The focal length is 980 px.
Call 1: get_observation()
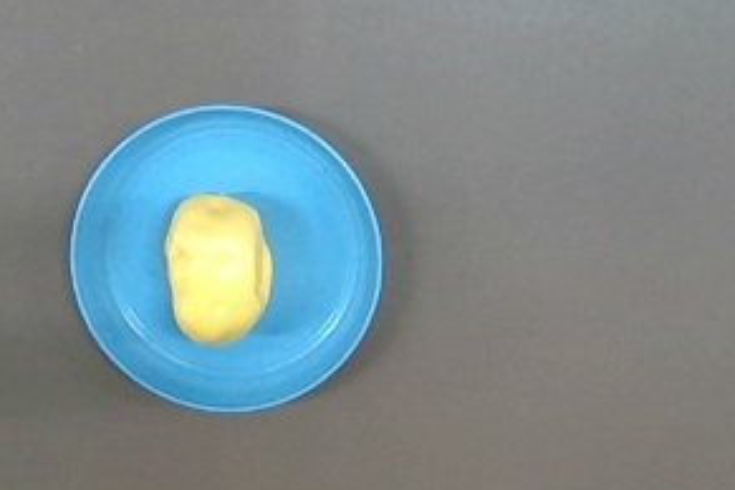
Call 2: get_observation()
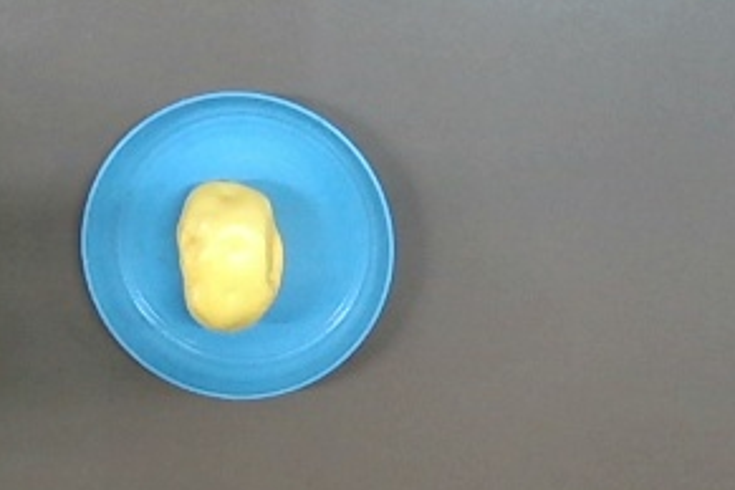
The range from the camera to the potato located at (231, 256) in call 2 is 58.3 centimeters.
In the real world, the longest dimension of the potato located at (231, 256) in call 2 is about 9.3 centimeters.
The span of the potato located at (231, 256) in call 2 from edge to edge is 6.1 centimeters.
